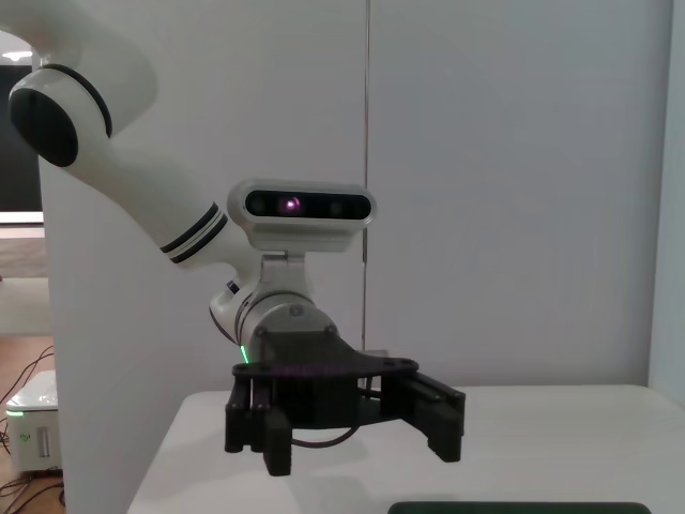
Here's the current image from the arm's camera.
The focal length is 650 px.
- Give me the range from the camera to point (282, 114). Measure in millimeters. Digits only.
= 767
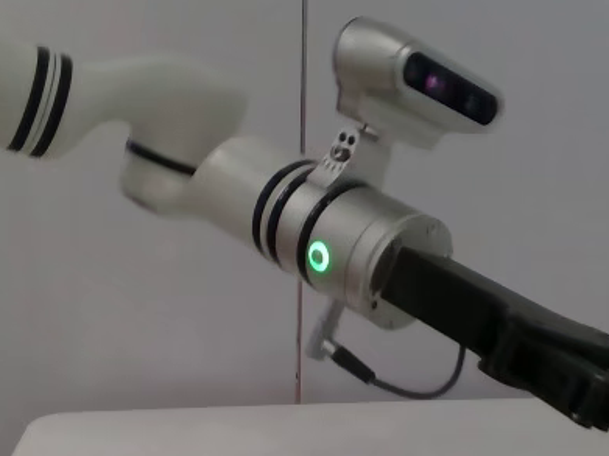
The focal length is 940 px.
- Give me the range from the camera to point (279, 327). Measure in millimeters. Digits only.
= 820
